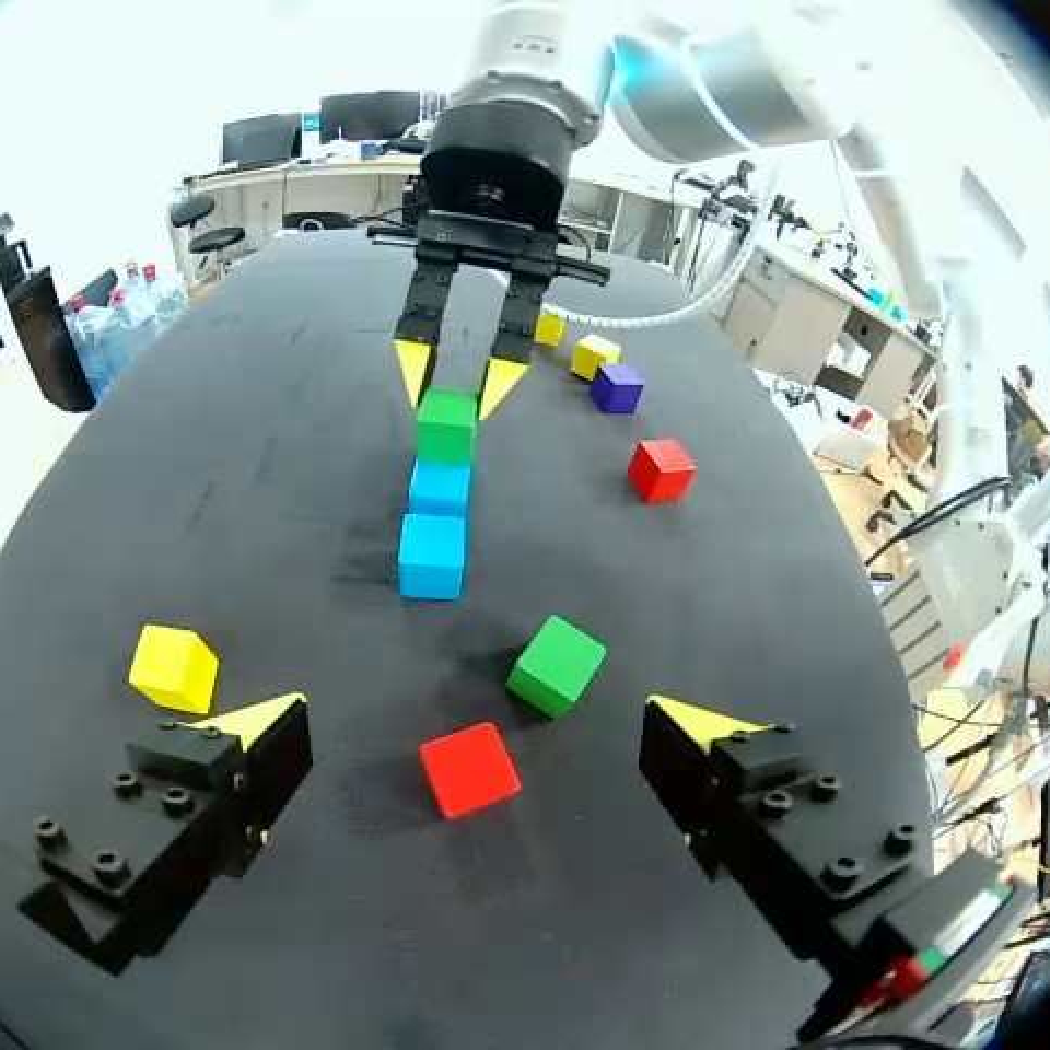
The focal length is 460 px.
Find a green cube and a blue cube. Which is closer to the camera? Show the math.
Green cube: pixel (563, 657), depth ≈ 18.6 cm
Blue cube: pixel (432, 541), depth ≈ 21.7 cm
Depths: 18.6 < 21.7
Closer: green cube
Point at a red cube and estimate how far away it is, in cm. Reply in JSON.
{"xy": [469, 771], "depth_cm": 15.3}
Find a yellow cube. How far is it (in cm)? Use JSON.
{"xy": [173, 672], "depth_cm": 16.0}
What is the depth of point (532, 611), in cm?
23.3
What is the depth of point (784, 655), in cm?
22.5
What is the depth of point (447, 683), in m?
0.204
